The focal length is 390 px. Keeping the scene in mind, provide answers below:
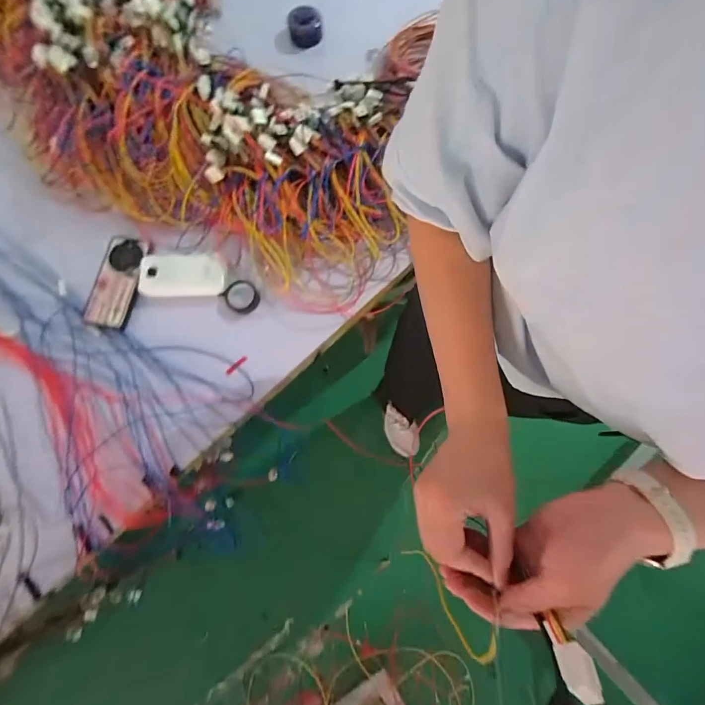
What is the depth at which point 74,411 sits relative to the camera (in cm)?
62.9

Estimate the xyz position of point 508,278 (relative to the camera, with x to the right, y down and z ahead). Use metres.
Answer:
(0.105, -0.050, 0.264)

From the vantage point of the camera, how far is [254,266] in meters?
0.663

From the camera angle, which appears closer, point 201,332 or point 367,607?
point 201,332

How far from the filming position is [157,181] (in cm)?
65.6

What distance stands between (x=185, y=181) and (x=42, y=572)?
0.630m

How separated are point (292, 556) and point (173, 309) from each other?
0.938 metres

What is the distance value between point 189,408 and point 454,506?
1.487 feet

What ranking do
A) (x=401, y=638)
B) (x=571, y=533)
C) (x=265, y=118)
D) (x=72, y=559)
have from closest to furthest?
(x=571, y=533) < (x=72, y=559) < (x=265, y=118) < (x=401, y=638)

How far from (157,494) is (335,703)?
3.060 feet

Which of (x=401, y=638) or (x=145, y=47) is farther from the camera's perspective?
(x=401, y=638)

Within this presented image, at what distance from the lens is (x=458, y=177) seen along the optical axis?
0.265 m

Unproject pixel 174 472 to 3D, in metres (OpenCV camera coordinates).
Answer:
(-0.275, 0.184, 0.607)

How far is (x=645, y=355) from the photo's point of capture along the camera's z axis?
23.9 centimetres

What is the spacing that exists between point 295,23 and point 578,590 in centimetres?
94.7

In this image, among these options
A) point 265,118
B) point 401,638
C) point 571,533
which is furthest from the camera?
point 401,638

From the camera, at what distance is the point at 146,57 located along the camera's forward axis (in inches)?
24.18

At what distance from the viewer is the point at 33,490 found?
602 millimetres

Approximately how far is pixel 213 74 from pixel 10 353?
22.73 inches

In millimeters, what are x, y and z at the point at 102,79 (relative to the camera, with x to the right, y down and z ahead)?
(-393, -429, 607)

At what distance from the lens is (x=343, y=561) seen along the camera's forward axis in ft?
4.146

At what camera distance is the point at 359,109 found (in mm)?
647

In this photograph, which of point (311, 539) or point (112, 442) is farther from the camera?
point (311, 539)
